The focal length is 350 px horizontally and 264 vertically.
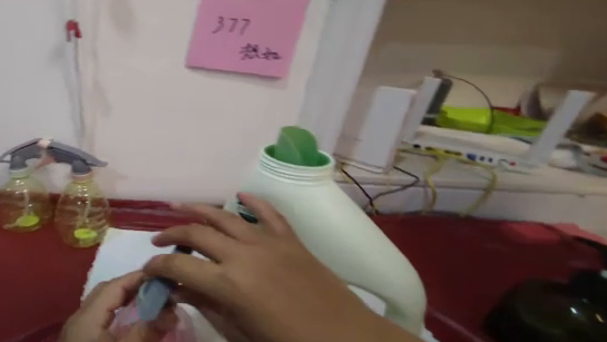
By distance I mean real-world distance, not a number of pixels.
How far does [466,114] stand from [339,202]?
2.694 feet

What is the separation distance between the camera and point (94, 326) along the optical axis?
0.780ft

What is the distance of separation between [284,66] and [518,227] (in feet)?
1.805

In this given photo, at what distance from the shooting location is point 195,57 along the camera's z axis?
1.463 ft

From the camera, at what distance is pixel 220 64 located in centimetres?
46.2

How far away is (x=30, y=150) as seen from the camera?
0.399 metres

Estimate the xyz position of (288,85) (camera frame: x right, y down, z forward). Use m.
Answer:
(-0.014, -0.158, 0.521)

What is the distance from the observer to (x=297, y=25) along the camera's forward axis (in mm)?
469

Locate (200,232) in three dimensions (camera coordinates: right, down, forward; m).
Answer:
(-0.065, 0.056, 0.244)

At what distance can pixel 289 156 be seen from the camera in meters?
0.308

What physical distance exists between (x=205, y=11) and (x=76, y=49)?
184 mm

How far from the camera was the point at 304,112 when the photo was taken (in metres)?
0.554

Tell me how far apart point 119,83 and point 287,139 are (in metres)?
0.290

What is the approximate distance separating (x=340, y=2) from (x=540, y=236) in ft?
1.998

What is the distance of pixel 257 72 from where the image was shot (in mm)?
489

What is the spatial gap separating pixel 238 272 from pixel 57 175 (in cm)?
45.5

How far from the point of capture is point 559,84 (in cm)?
124.6

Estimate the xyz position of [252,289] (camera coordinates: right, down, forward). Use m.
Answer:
(-0.029, 0.084, 0.215)
